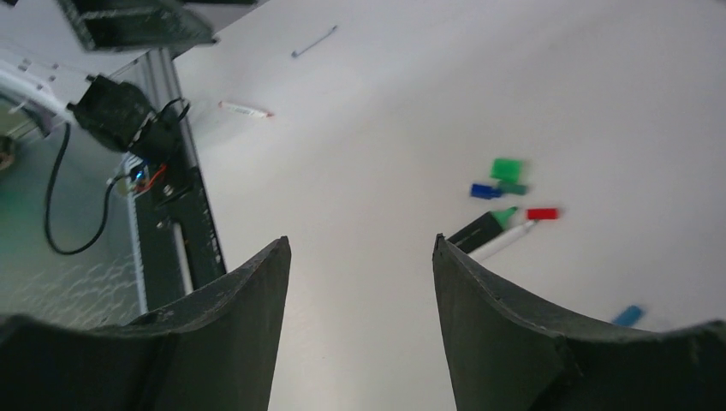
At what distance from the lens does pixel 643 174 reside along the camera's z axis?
1.269 feet

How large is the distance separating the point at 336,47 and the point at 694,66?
1.562 ft

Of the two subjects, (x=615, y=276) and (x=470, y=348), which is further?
(x=615, y=276)

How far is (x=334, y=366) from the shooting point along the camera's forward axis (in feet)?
1.300

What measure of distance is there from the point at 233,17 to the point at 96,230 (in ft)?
1.560

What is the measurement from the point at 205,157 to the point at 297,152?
6.49 inches

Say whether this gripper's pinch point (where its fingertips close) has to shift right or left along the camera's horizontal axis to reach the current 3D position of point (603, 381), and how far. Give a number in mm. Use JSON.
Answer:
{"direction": "right", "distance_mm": 34}

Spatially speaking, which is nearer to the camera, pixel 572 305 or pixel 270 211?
pixel 572 305

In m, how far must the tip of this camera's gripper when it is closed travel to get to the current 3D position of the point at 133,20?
0.227

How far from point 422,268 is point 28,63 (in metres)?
0.547

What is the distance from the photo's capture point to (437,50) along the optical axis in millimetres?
541

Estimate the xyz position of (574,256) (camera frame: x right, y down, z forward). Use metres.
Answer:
(0.212, 0.052, 0.373)

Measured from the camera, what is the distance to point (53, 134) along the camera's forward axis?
2.432ft

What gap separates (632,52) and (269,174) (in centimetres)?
49.7

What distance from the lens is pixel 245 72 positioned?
64.9 centimetres

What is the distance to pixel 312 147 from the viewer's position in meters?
0.532

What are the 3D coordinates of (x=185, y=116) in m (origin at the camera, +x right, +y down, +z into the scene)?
(-0.317, -0.156, 0.645)

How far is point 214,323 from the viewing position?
73mm

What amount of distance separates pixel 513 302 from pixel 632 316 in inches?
12.98

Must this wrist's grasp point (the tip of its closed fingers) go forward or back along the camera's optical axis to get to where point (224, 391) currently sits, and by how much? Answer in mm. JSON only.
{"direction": "back", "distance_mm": 70}

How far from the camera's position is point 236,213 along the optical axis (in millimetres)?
522

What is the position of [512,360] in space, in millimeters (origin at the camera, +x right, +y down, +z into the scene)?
(29, 30, 72)

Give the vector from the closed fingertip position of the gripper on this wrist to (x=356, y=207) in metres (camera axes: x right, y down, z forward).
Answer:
(-0.010, -0.014, 0.321)

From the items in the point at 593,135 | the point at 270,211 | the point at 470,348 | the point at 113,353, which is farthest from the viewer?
the point at 270,211

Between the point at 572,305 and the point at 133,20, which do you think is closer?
the point at 133,20

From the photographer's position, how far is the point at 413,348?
38.1 cm

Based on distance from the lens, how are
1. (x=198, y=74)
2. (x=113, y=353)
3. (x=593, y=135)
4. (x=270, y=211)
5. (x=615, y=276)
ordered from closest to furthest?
(x=113, y=353), (x=615, y=276), (x=593, y=135), (x=270, y=211), (x=198, y=74)
